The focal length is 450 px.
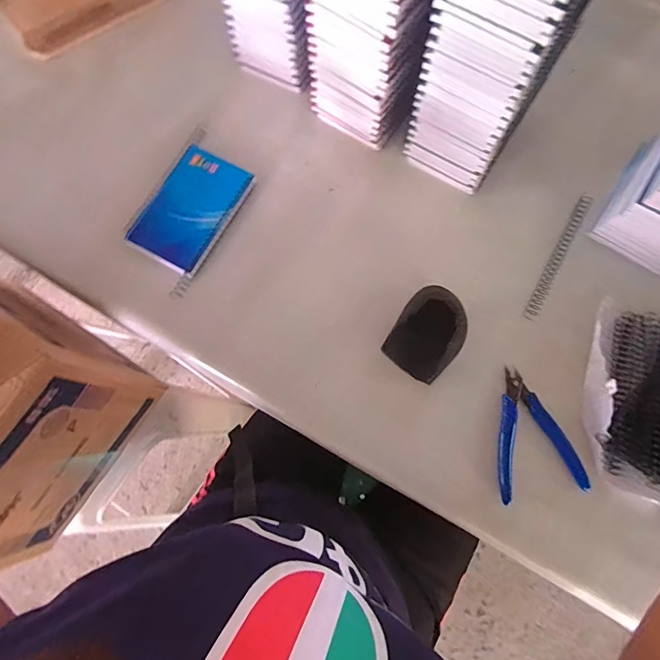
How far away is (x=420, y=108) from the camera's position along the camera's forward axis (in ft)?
1.425

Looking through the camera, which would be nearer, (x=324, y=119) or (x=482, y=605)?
(x=324, y=119)

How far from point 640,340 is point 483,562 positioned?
0.891 metres

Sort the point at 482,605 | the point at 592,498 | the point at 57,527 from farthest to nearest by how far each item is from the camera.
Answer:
the point at 482,605 → the point at 57,527 → the point at 592,498

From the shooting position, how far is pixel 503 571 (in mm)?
1114

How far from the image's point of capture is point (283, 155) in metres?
0.500

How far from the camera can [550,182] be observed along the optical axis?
1.613ft

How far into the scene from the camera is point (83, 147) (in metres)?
0.508

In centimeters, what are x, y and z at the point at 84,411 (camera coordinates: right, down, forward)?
(-27.4, 9.2, 50.6)

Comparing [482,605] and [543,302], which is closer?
[543,302]

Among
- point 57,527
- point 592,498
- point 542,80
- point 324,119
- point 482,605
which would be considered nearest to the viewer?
point 592,498

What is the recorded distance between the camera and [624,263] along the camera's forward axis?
459mm

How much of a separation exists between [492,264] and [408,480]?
235 millimetres

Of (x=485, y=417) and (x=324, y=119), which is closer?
(x=485, y=417)

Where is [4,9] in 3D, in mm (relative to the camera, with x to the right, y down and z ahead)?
(-357, -352, 496)

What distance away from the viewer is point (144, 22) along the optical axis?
54.4cm

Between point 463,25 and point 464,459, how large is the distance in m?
0.366

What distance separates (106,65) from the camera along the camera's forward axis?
1.750 feet

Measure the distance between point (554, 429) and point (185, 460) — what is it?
3.229 ft

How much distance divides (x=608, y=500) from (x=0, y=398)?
0.539 meters

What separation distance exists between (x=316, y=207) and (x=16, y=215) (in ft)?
1.062

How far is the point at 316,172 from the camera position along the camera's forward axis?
1.633 feet

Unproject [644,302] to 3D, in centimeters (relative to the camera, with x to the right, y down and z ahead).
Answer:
(31.0, -2.7, 44.6)
